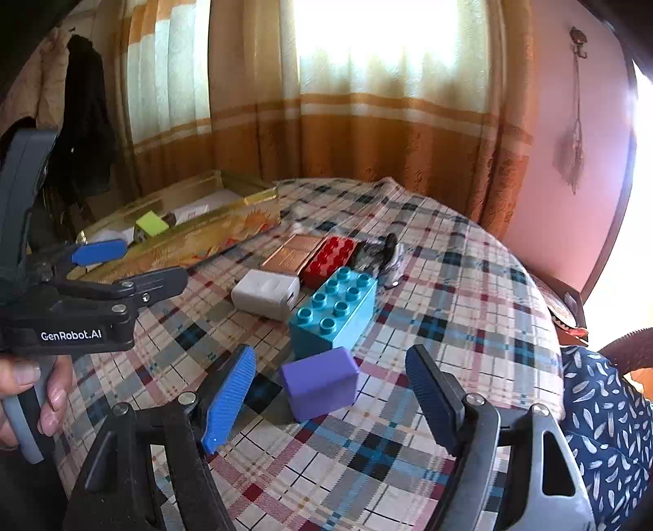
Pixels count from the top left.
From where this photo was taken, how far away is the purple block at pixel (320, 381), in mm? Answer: Approximately 114 millimeters
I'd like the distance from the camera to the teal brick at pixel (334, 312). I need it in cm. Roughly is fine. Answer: Approximately 15 centimeters
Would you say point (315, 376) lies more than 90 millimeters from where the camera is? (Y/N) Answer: Y
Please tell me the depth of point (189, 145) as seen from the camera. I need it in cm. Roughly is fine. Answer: Approximately 84 centimeters
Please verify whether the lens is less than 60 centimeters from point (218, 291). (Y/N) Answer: Y
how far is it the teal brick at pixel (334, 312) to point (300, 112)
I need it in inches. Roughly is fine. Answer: Approximately 27 inches
